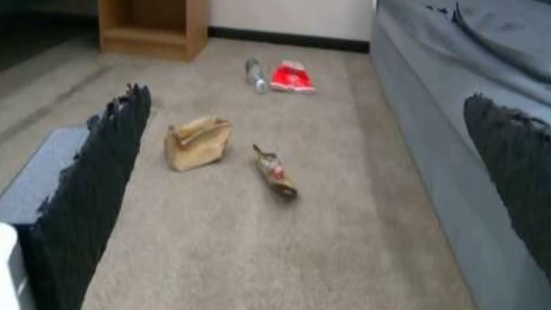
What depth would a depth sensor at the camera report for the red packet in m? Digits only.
1.42
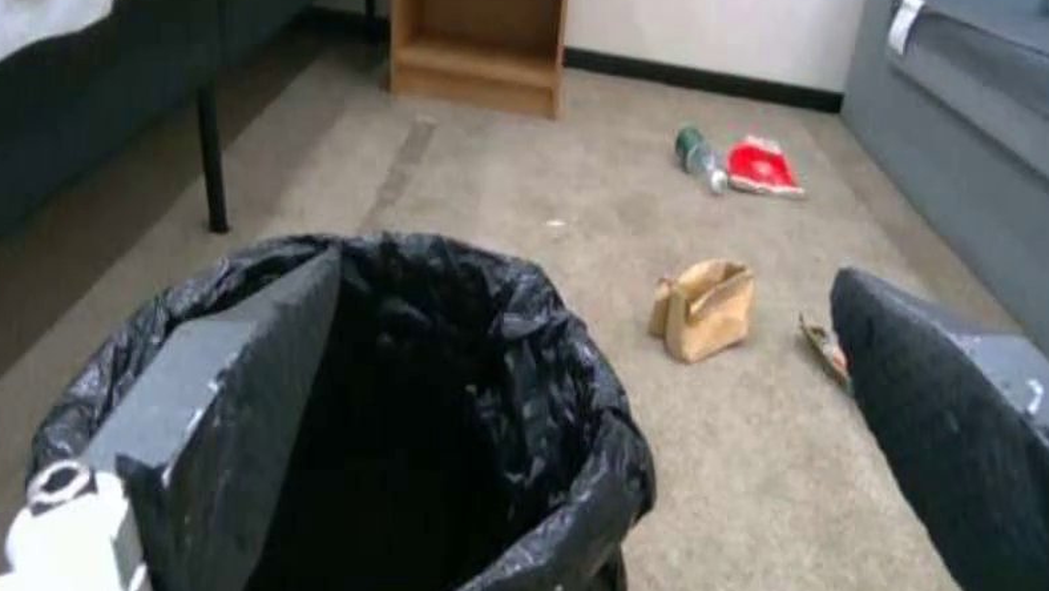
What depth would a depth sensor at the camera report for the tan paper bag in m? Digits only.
0.90
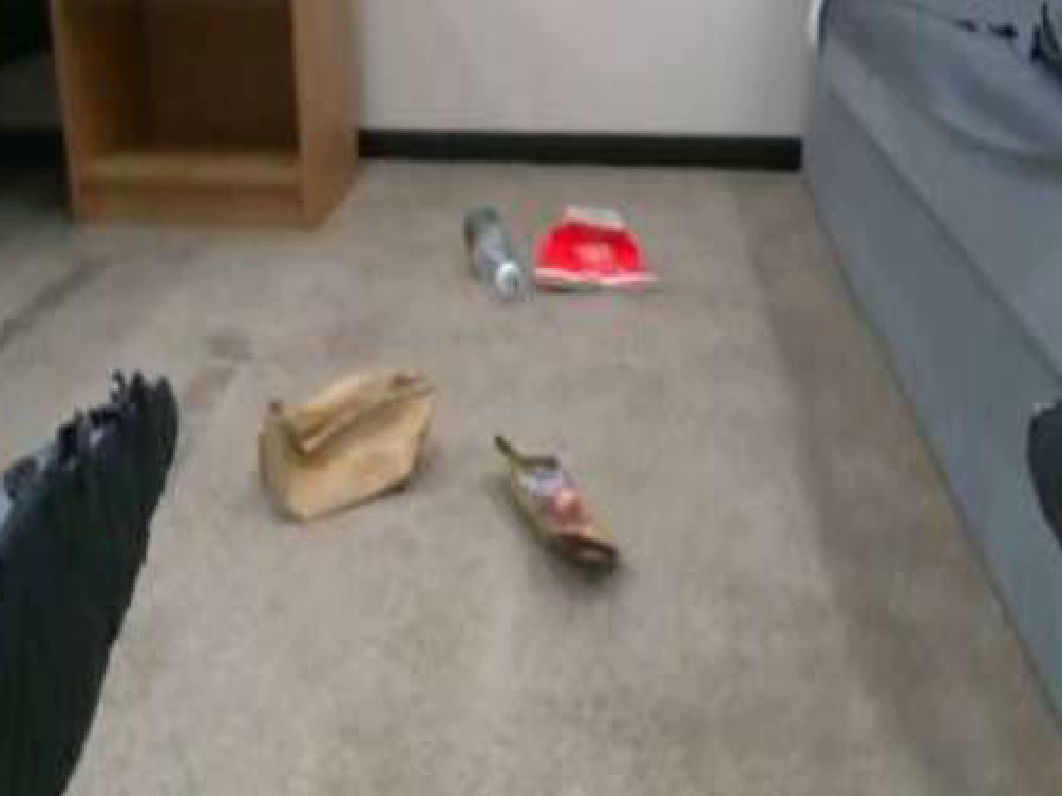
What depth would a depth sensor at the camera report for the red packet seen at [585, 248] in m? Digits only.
1.41
